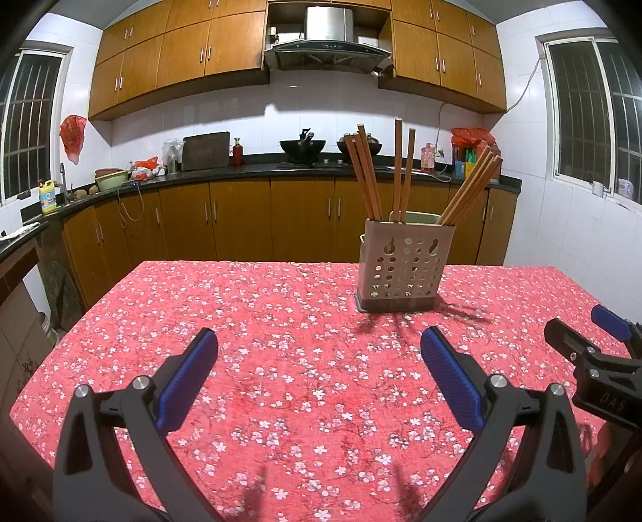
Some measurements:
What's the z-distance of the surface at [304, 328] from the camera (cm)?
32.6 cm
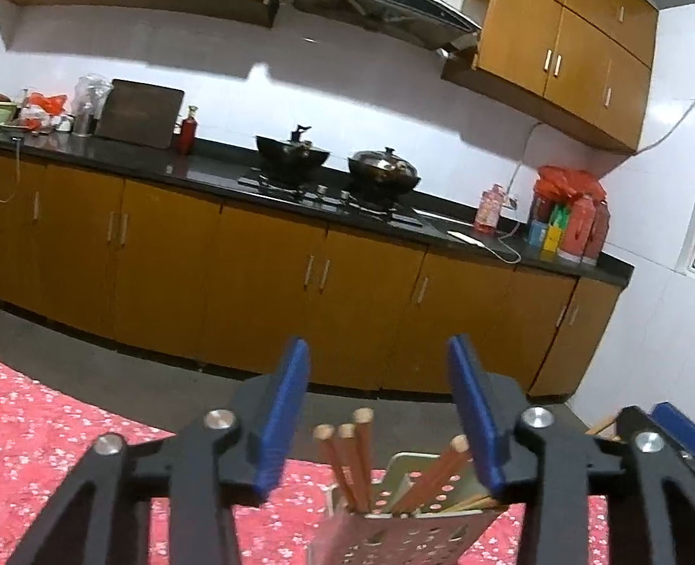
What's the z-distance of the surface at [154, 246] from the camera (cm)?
125.1 cm
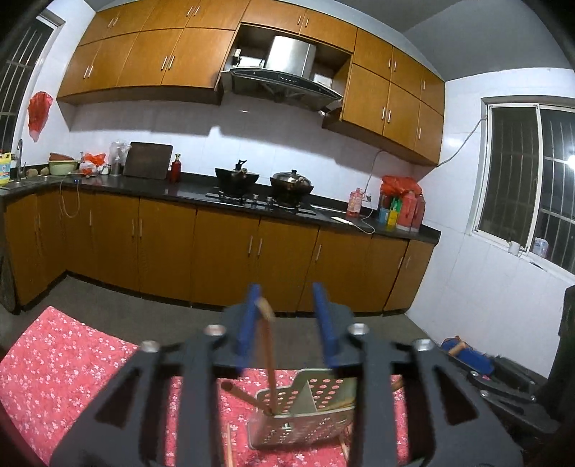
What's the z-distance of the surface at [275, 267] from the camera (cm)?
137.7 cm
